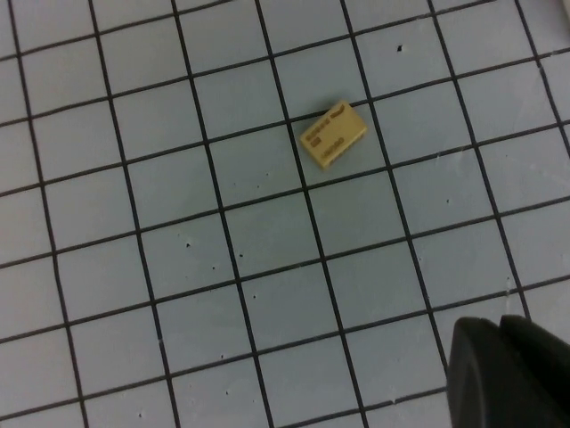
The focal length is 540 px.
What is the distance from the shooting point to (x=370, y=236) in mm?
313

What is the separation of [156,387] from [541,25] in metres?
0.31

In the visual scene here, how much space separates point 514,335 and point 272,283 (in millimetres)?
218

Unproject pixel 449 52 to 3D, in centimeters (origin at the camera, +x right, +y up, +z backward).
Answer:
(10.1, 10.2, -32.8)

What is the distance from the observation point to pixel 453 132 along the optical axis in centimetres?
32.0

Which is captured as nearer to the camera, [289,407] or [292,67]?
[289,407]

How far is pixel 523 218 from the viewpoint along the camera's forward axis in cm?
31.0

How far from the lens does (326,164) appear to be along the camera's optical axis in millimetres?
311

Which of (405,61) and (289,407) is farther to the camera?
(405,61)

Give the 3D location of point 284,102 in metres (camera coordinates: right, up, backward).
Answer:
(0.002, 0.072, -0.329)

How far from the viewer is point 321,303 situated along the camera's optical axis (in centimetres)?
30.9

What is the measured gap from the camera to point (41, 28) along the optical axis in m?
0.35

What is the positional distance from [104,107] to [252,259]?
0.434ft

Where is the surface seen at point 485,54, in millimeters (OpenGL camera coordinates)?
(123, 100, -326)

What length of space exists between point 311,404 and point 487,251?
0.434ft

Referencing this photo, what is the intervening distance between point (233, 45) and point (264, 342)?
0.18m

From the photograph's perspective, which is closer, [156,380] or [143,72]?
[156,380]

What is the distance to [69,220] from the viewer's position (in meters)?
0.33

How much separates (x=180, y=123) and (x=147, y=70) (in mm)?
41

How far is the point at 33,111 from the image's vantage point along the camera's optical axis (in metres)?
0.34

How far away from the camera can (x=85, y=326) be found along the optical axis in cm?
31.5
